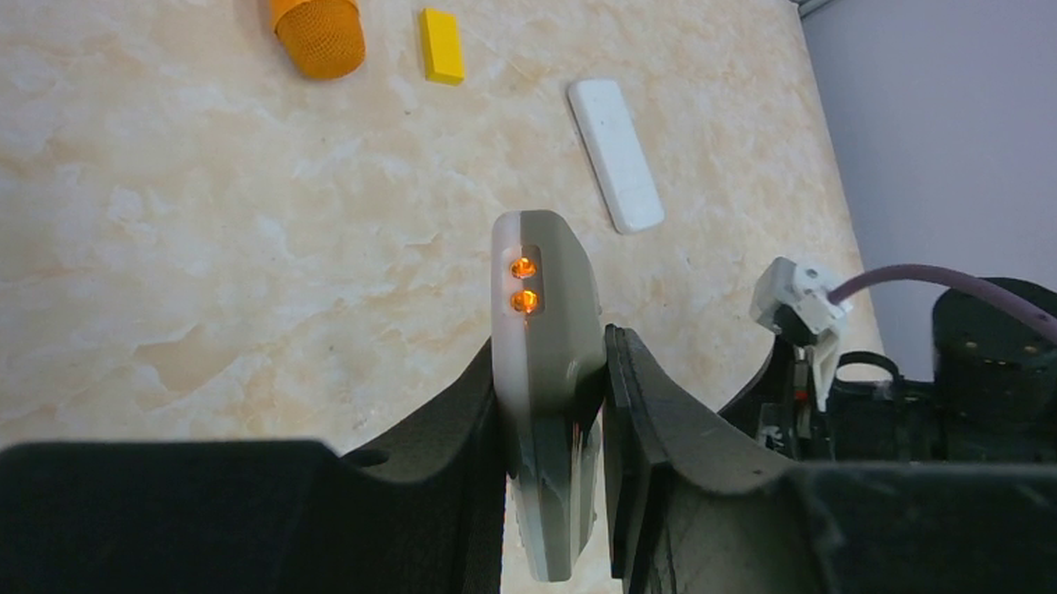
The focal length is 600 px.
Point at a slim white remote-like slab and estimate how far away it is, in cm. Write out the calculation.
Location: (615, 155)
Opposite edges: (589, 79), (642, 229)
Apparent size = √((642 − 589)² + (229 − 79)²) = 159 px
True size ≈ 13.4 cm
Depth = focal length × true size / apparent size = 600 × 13.4 / 159 = 50.6 cm
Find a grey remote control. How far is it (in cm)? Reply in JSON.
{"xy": [540, 280], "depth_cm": 11.7}
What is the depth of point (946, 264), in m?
0.783
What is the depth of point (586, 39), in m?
0.544
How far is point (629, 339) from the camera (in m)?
0.144
